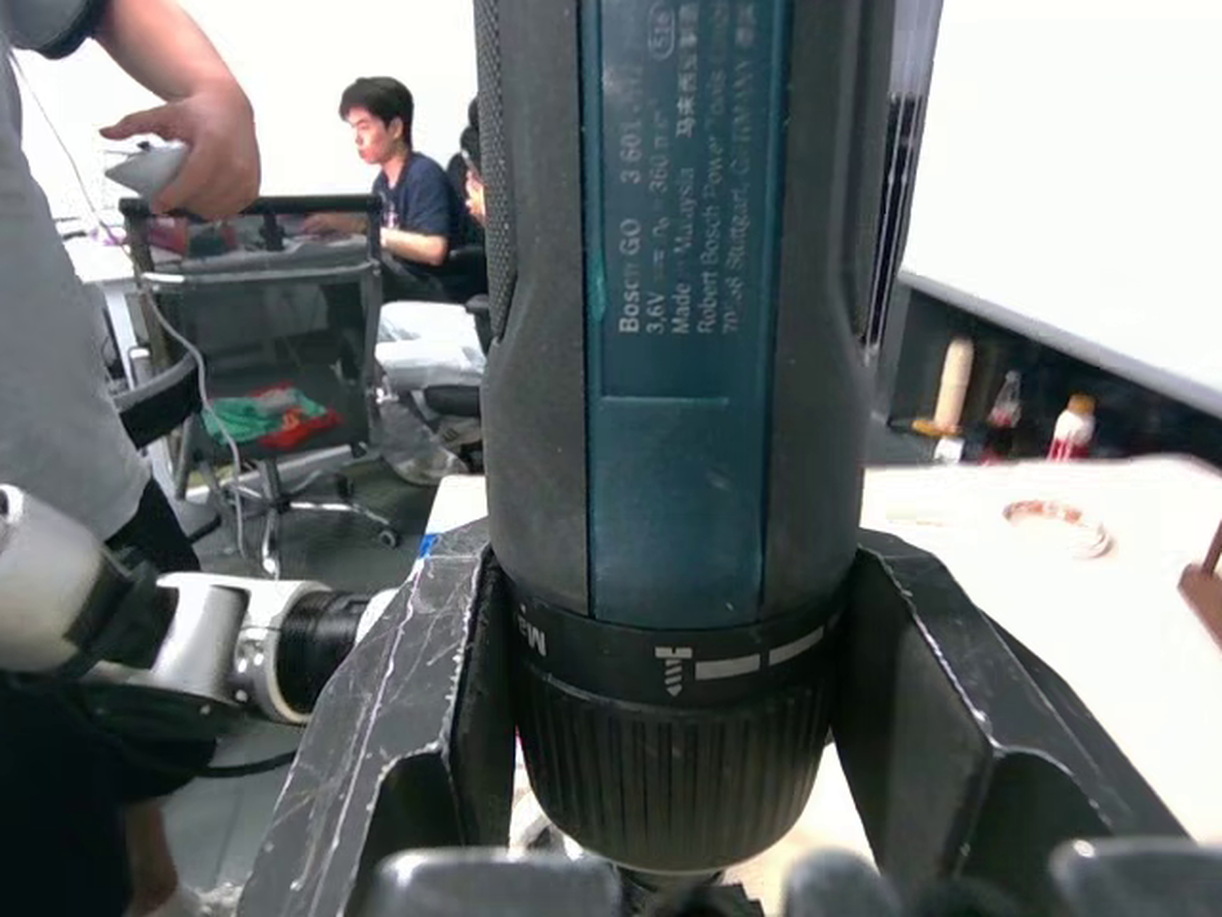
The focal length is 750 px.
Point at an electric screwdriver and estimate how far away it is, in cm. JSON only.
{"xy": [684, 148], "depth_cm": 5.7}
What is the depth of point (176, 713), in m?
0.33
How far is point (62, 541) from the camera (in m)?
0.30
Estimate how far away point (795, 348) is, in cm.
6.2
